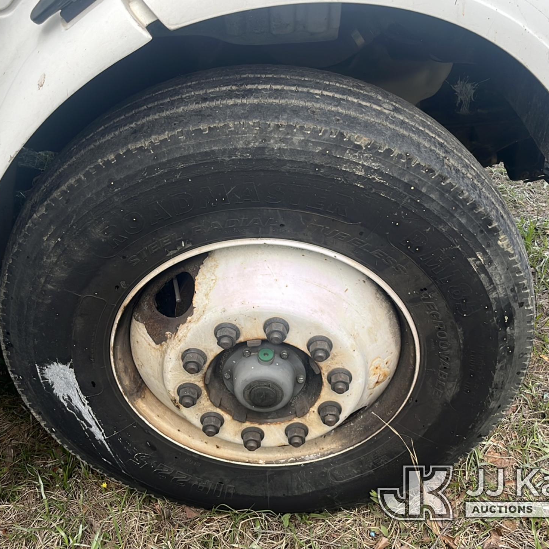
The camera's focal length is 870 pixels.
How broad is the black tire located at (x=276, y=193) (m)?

1.0 metres

